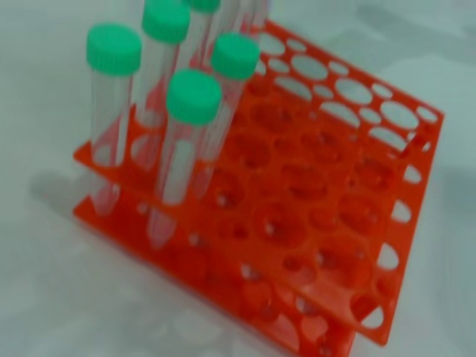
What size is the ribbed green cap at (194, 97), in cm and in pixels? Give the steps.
Actual size ≈ 1.8 cm
Opposite edges: (168, 91), (219, 103)
Apparent size = √((219 - 168)² + (103 - 91)²) = 52 px
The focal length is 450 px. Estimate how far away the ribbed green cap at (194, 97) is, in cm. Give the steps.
Distance = focal length × actual size / apparent size = 450 × 1.8 / 52 = 15.6 cm
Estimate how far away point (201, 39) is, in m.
0.237
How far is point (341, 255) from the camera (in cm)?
26.0
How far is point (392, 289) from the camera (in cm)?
19.7
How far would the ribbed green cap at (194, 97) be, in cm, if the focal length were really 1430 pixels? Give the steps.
Distance = focal length × actual size / apparent size = 1430 × 1.8 / 52 = 49.5 cm
